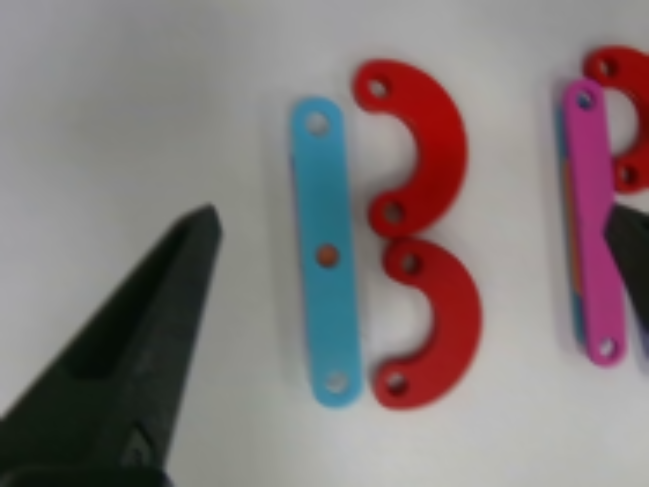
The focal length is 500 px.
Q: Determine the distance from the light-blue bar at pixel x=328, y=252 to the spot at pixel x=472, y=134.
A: 3.3 inches
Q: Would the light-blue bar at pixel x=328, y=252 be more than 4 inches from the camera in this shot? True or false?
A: True
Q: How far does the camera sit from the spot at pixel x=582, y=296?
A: 8.4 inches
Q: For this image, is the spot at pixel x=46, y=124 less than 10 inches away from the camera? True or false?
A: True
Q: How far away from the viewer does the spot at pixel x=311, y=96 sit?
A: 7.9 inches
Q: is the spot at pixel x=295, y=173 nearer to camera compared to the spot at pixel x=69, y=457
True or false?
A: False
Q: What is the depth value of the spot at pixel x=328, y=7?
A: 7.9 inches
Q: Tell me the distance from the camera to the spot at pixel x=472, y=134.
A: 8.3 inches
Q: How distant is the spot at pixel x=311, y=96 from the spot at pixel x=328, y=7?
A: 1.5 inches
